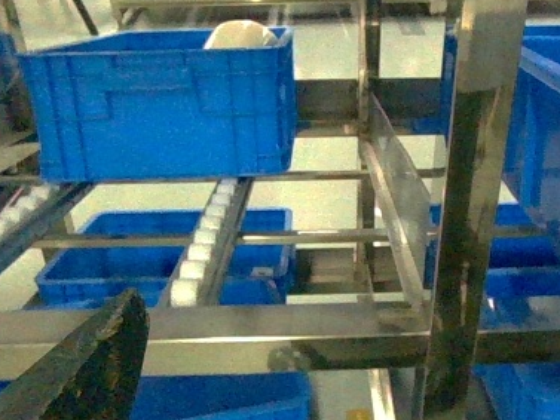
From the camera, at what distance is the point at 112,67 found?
71.8cm

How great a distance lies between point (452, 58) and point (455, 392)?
27.6 centimetres

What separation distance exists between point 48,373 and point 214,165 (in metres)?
0.695

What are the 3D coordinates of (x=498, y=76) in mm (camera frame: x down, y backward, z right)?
(-79, -342, 129)

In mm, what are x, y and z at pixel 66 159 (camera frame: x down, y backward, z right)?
(-63, -766, -259)

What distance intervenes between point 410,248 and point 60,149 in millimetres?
440

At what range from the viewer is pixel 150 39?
41.43 inches

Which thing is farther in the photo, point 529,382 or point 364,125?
point 364,125

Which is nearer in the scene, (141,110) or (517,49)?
(517,49)

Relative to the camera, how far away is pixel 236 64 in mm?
719

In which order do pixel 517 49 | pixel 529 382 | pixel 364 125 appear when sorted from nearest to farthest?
pixel 517 49, pixel 529 382, pixel 364 125

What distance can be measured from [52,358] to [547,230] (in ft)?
1.776

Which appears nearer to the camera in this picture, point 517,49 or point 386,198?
point 517,49

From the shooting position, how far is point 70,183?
83.8 cm

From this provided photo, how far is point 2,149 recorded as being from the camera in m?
1.067

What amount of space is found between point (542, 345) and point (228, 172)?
0.447 metres

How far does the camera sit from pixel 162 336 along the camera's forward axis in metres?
0.486

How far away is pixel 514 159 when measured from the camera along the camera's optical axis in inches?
24.94

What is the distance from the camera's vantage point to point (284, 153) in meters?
0.782

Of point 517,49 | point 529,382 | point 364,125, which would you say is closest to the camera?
point 517,49

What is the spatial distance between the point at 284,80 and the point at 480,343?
444mm

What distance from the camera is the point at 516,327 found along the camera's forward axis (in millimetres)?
452

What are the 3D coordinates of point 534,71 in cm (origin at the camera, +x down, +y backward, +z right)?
(-13.2, -54.4, 24.2)
